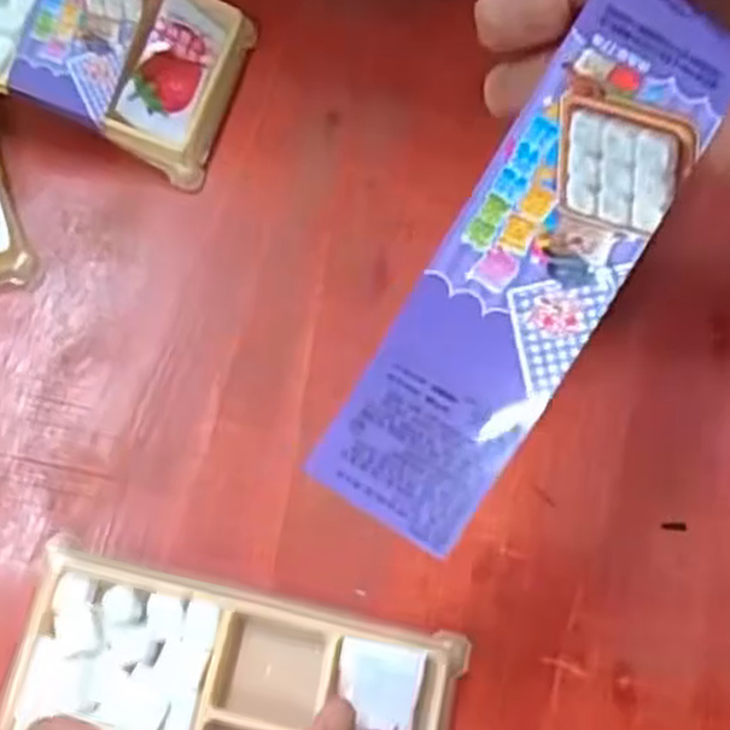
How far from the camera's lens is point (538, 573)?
0.951ft

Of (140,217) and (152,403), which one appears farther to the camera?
(140,217)

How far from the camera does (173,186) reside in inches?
13.33

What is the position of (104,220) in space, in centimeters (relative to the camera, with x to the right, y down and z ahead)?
(-10.0, -5.5, 33.0)

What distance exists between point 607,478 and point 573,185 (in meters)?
0.139

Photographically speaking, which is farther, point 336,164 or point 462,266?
point 336,164

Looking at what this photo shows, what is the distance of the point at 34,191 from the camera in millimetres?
331

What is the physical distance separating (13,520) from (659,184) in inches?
8.51

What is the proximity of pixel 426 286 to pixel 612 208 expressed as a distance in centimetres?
4.2

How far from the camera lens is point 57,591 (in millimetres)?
265

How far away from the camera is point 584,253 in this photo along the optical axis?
0.646 ft

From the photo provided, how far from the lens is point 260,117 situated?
0.355m

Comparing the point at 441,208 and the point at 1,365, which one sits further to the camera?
the point at 441,208

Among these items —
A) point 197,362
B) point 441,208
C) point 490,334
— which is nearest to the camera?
point 490,334

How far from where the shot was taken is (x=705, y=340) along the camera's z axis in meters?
0.331

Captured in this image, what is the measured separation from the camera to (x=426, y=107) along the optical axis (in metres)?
0.370

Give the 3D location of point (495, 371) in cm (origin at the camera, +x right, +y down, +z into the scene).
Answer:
(2.8, 0.2, 19.6)

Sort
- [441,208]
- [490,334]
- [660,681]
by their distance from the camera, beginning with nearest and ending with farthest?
[490,334]
[660,681]
[441,208]

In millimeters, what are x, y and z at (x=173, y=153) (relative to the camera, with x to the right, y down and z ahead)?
(-73, -80, 333)

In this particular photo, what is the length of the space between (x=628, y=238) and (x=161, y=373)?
0.565ft

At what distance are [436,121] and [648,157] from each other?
0.182 meters

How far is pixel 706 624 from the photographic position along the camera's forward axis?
287 millimetres

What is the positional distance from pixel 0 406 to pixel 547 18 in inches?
8.27
